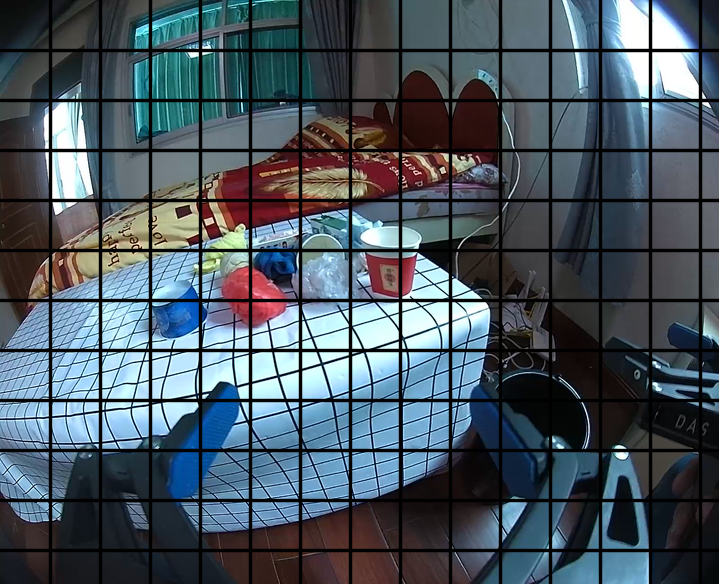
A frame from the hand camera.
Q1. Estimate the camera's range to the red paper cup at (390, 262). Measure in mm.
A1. 309

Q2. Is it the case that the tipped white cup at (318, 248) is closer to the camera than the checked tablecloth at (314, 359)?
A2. no

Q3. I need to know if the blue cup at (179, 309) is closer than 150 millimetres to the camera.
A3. no

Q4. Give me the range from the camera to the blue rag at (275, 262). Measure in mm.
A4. 370

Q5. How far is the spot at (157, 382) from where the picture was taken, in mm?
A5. 250

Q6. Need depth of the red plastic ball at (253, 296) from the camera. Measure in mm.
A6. 307

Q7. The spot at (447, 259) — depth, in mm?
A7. 1135

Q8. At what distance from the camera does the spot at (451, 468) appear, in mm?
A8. 493

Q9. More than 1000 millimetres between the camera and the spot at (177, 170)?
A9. yes

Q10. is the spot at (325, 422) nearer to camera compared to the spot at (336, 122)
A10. yes

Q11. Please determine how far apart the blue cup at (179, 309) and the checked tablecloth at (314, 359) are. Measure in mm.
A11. 196

